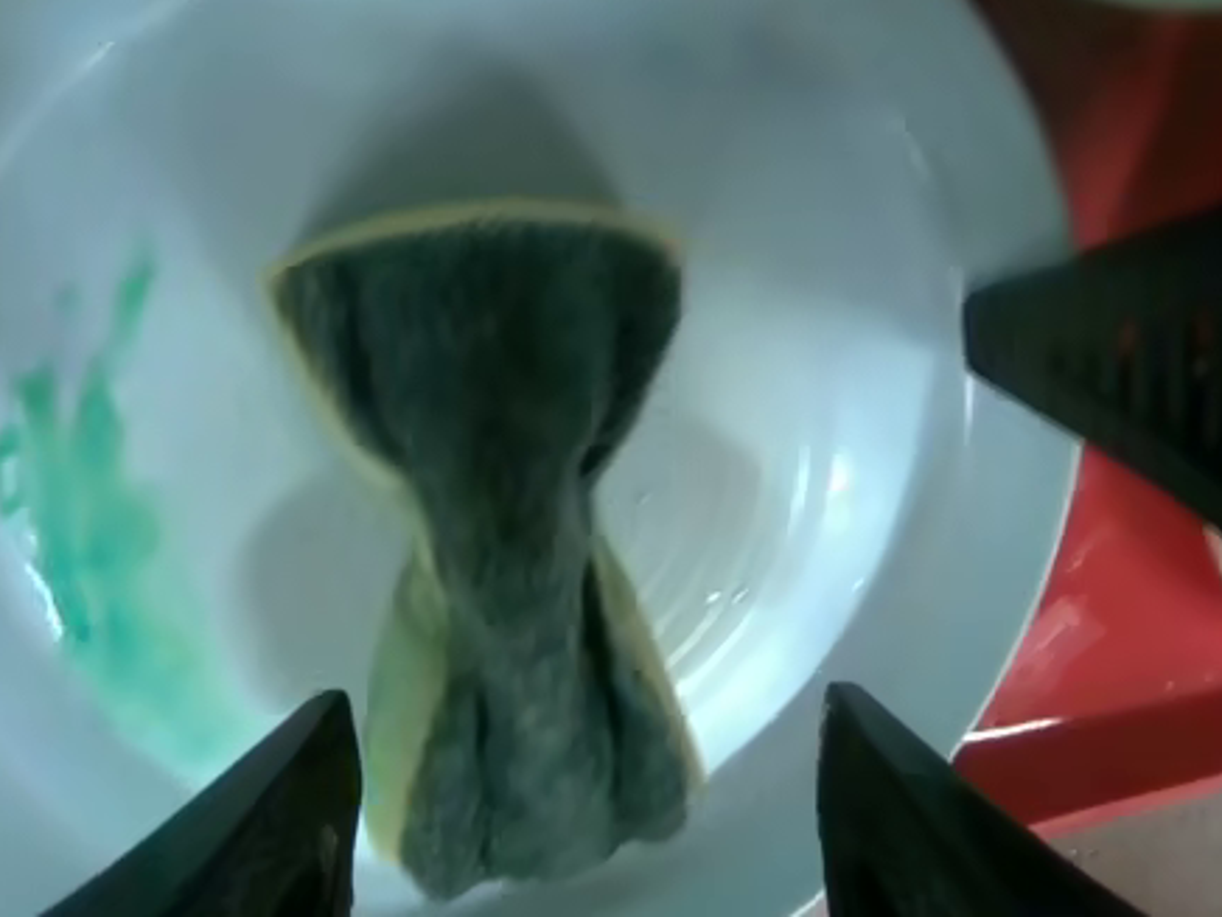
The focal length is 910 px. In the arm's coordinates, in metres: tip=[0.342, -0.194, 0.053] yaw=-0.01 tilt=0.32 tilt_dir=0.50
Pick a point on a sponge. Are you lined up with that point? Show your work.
Sponge: pixel (494, 469)
Spot straight below the gripper: (531, 610)
Error right in the image ≈ -0.004 m
Error up in the image ≈ 0.019 m
Image right, in the arm's axes = (cos(yaw), sin(yaw)) = (cos(-0.01), sin(-0.01)) = (1.000, -0.010)
Image up, in the arm's axes = (-sin(yaw), cos(yaw)) = (0.010, 1.000)
Move = error right × image right + error up × image up = -0.004 × (1.000, -0.010) + 0.019 × (0.010, 1.000) = (-0.004, 0.019) m
Target = tip + move = (0.342, -0.194) + (-0.004, 0.019) = (0.338, -0.175) m
Length of the move = √((-0.004)² + 0.019²) = 0.019 m
Lined up (within 0.02 m)? 0.019 < 0.02, so yes
